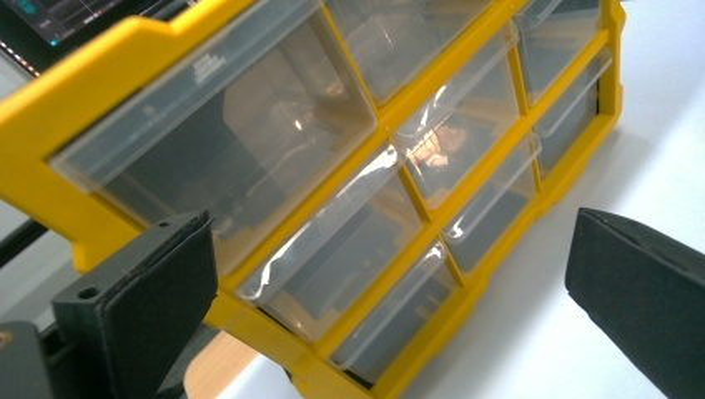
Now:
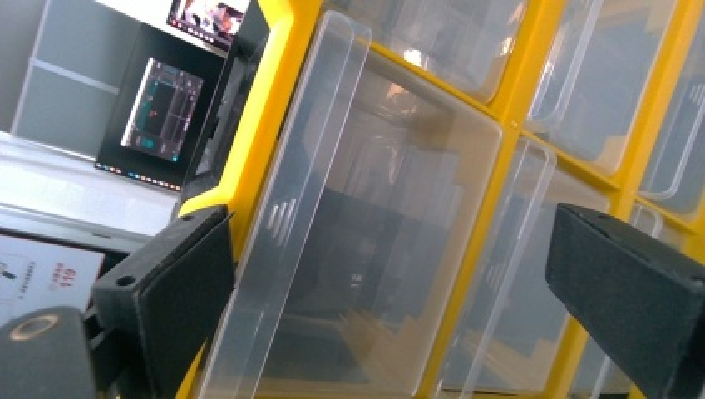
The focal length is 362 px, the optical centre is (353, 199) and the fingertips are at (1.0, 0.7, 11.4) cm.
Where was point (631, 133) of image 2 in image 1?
[453, 190]
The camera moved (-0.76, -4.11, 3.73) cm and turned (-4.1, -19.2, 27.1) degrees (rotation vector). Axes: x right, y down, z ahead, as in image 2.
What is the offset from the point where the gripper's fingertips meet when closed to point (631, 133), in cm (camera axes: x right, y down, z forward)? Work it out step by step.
Same point in image 1: (453, 190)
Lens distortion: small
With the camera's turn undone = (453, 190) rotated by (4.1, 19.2, -27.1) degrees = (574, 77)
Shift in x = 574 - 631 = -57 px
Pixels from centre = 574 - 353 = 221 px
Depth = (focal length * move right - pixels from centre * move ahead) / shift = (362 * (-0.76) - 221 * 3.73) / (-57) = (-275.12 - 824.33) / (-57) = -1099.45 / (-57) = 19.3 cm
Right of the camera ≈ 15.0 cm
Down from the camera ≈ -3.6 cm
Offset = (right, down, depth) - fingertips = (15.0, -3.6, 19.3) - (1.0, 0.7, 11.4) = (14.0, -4.3, 7.9) cm
Between the fingers? no
